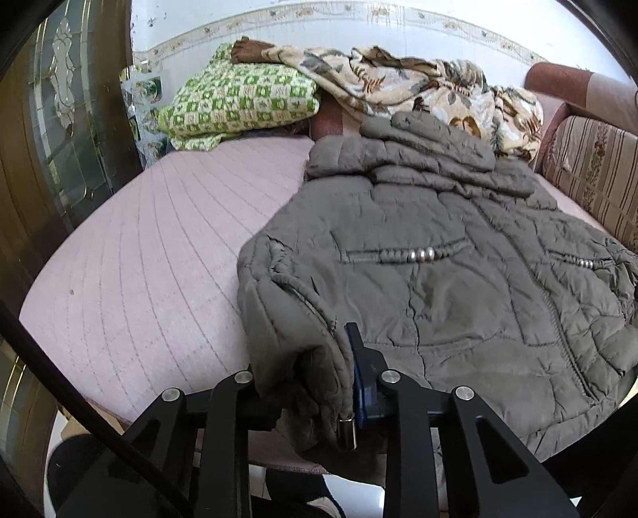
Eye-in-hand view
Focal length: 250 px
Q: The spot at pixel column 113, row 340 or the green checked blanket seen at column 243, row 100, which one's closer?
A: the spot at pixel column 113, row 340
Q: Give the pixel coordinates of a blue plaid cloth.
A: blue plaid cloth not visible
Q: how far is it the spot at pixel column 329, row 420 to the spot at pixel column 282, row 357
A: 30 millimetres
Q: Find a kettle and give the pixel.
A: kettle not found
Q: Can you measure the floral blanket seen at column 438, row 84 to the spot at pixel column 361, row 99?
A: 295 millimetres
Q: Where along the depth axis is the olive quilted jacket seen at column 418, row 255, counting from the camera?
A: 202 millimetres
